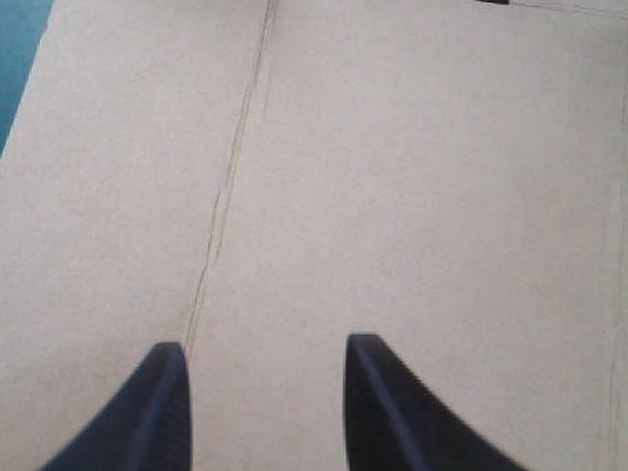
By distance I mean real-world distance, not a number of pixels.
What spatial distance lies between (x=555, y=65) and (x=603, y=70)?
0.86 inches

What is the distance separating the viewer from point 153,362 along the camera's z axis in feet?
0.346

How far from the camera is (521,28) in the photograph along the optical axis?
0.338 metres

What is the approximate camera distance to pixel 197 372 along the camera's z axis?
28.9 cm

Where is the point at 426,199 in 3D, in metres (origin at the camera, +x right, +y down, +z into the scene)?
(0.051, -0.017, 0.314)

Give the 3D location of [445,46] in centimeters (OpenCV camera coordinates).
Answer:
(6.3, -9.2, 33.4)

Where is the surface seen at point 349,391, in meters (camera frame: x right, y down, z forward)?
(0.006, 0.026, 0.114)

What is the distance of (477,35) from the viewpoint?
13.24 inches

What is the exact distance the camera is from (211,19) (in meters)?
0.336

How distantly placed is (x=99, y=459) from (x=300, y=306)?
0.219 meters

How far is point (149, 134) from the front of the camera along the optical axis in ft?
1.047

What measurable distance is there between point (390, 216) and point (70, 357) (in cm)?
15.3

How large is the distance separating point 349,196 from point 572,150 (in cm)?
10.3

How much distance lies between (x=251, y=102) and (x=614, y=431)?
20.9cm

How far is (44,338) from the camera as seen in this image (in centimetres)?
29.1

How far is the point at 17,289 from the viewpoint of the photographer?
0.296 meters

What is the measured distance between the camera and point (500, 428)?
28.8 centimetres

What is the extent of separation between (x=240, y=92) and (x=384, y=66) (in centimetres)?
7.1
